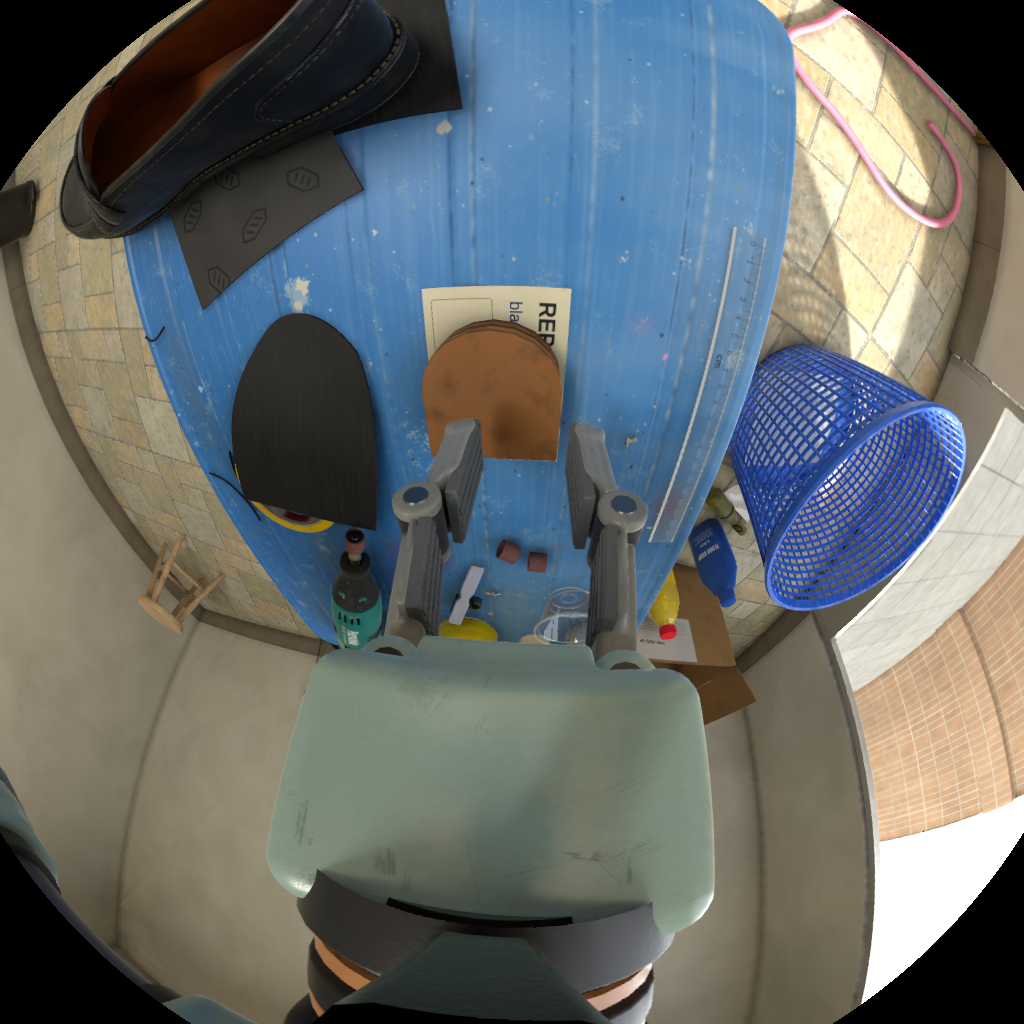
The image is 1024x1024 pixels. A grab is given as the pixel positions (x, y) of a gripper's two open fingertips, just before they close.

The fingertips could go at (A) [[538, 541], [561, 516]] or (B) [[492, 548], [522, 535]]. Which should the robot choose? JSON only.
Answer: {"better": "B", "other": "misses"}

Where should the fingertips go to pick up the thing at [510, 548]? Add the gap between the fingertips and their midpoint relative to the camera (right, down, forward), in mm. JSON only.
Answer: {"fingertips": [[488, 563], [526, 521]], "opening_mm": 56, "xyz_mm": [-4, 23, 263]}

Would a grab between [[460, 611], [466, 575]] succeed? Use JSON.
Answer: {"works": false, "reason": "slips"}

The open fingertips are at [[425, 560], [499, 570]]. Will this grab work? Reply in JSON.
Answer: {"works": false, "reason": "slips"}

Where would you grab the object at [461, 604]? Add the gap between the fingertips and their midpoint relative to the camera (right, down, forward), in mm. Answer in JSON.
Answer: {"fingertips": [[430, 590], [497, 598]], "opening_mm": 60, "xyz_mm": [-43, 73, 313]}

